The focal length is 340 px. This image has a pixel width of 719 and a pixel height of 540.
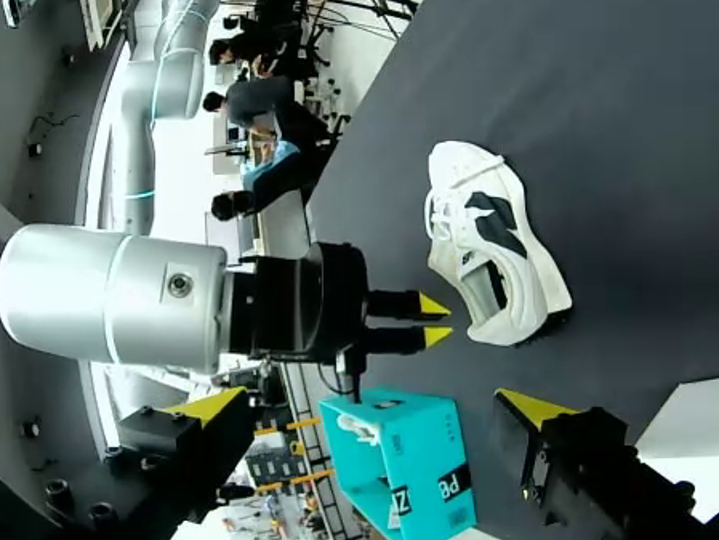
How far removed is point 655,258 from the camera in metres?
0.228

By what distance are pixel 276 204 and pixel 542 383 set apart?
374.7cm

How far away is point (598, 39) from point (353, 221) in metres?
0.713

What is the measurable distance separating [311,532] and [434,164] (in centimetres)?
340.5

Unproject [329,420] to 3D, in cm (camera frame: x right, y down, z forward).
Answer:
(-8.4, 40.6, 85.0)

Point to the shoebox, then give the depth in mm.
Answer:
[399, 470], 485 mm

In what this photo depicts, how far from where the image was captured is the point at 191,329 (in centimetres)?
18.8

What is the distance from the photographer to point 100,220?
283.6 cm

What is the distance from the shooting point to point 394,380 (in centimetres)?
77.0

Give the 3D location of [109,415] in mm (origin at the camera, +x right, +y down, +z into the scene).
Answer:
(-2290, 1324, 2247)

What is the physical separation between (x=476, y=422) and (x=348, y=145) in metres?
0.714

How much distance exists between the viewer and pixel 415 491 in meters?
0.482

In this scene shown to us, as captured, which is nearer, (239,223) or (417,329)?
(417,329)

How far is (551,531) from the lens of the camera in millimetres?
334

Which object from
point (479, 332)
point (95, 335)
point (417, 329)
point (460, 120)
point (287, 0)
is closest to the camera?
point (95, 335)

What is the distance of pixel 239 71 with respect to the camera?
3.556 m

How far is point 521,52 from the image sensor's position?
0.325 meters

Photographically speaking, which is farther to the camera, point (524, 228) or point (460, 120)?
point (460, 120)
